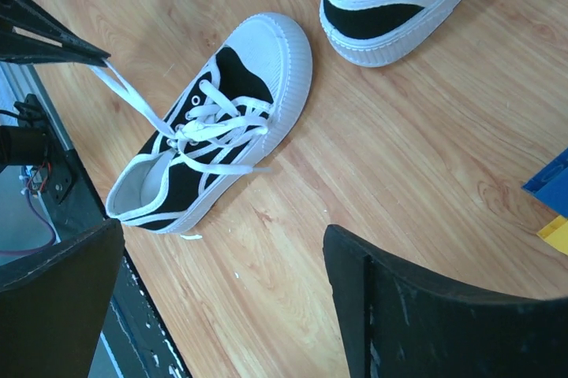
With respect to the gripper's fingertips, which is closer: the shoe at (228, 121) or the yellow block at (555, 232)? The shoe
which way sideways does the blue block at (549, 185) need to go in the picture to line up with the gripper? Left
Image-space vertical direction needed to move the shoe at (228, 121) onto the blue block at (549, 185): up or down? Down
